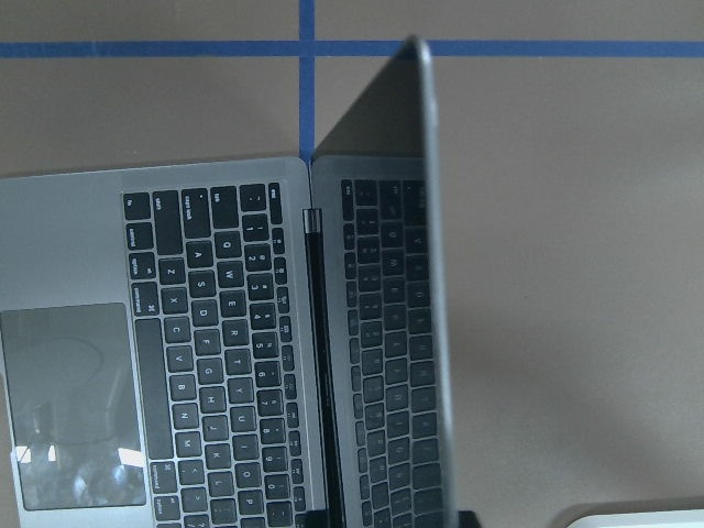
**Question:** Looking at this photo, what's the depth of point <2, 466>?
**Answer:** 13.6 in.

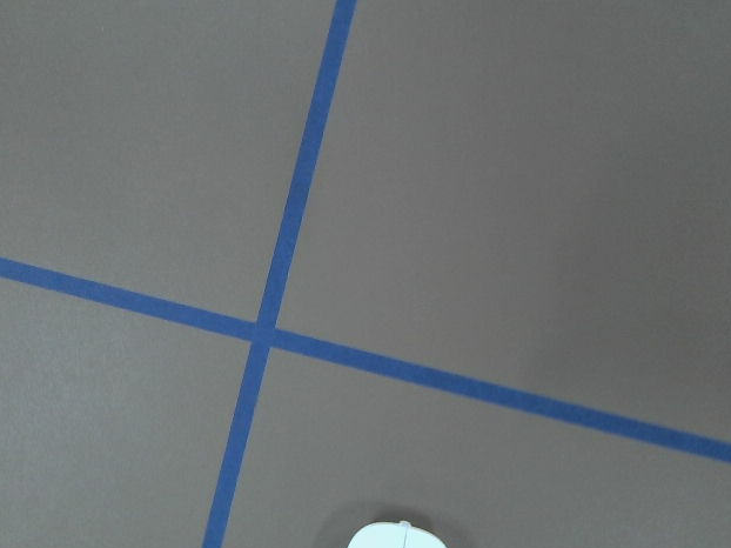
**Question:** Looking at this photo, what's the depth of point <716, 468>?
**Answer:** 11.0 in.

